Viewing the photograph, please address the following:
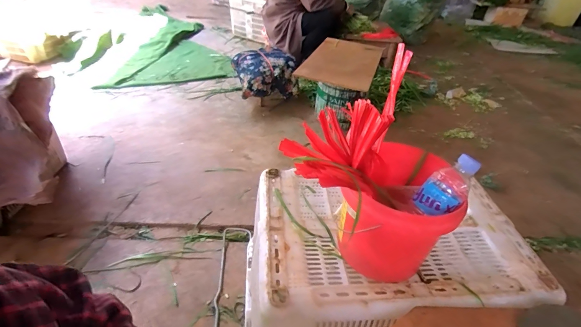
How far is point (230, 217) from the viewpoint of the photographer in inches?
43.74

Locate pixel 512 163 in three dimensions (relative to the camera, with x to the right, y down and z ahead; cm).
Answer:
(110.3, -0.1, 147.4)

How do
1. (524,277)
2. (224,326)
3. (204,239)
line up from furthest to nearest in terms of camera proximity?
(204,239) → (224,326) → (524,277)

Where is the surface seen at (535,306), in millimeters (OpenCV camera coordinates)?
(436, 253, 529)

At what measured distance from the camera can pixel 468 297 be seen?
0.546 metres

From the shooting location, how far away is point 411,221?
43.7cm

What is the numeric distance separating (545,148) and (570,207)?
47.4 centimetres

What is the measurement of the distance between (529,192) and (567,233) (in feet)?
0.701

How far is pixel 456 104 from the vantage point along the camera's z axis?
1.940 meters

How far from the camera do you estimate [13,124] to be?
2.664 ft

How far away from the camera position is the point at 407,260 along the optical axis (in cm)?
51.4

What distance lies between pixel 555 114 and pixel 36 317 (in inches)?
104.16

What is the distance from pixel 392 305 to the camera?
0.521m

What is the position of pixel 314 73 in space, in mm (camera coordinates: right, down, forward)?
(109, -417, 1373)

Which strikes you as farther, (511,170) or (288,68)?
(288,68)

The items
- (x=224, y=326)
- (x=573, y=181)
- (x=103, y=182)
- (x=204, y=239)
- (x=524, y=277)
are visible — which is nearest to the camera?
(x=524, y=277)

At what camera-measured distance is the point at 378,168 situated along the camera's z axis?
61.9 centimetres

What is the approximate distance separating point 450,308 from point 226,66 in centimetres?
206.9

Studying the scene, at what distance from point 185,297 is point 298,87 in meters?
1.226

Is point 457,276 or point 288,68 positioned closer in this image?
point 457,276

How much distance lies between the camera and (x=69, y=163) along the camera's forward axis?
1.275 m

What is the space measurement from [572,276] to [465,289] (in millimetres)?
776

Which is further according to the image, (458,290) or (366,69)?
(366,69)
